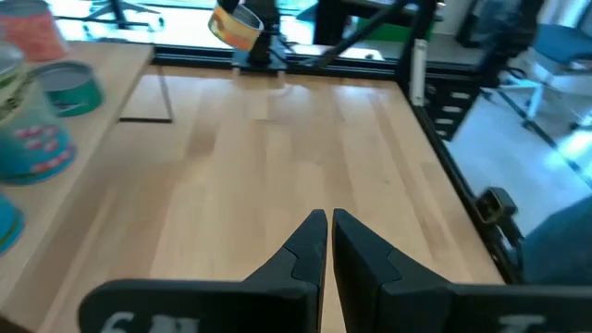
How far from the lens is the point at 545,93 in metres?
2.66

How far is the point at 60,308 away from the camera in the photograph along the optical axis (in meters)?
0.33

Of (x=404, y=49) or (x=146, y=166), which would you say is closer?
(x=146, y=166)

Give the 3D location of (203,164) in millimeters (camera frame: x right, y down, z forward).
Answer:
(-158, -9, 502)

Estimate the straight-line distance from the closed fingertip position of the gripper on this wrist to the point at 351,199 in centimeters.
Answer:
38.3

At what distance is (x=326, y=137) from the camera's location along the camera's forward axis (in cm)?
58.4

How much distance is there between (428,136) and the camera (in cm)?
63.1

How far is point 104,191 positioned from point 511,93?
126.65 inches

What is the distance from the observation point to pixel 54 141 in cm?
26.0

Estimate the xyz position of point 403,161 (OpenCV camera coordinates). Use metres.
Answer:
(0.198, -0.016, 0.562)

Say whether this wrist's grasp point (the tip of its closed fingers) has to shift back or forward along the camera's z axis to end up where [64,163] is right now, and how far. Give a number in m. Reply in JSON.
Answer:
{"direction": "forward", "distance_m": 0.164}

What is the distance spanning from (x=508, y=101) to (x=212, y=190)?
117.37 inches

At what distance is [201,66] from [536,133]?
8.570ft

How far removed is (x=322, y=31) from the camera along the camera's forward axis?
1118mm

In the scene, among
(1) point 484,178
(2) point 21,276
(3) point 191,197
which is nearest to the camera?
(2) point 21,276

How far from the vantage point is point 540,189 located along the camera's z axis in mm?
1858

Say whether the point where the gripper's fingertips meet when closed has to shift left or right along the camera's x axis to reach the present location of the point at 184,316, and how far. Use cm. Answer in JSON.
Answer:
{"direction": "left", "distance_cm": 2.4}

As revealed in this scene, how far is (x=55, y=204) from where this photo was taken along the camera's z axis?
25.1 cm

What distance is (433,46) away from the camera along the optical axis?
10.264 feet

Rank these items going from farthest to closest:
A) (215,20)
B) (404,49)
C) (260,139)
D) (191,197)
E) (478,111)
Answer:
(478,111)
(404,49)
(260,139)
(191,197)
(215,20)

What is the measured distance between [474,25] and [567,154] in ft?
5.88

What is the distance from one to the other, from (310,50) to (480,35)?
128.15 inches

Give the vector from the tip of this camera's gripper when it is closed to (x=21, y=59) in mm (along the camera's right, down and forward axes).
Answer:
(-221, -103, 116)

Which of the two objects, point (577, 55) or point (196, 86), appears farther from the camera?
point (577, 55)

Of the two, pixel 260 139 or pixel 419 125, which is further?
pixel 419 125

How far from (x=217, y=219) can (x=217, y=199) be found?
3.7cm

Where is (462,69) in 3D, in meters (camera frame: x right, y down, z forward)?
(0.447, -0.273, 0.813)
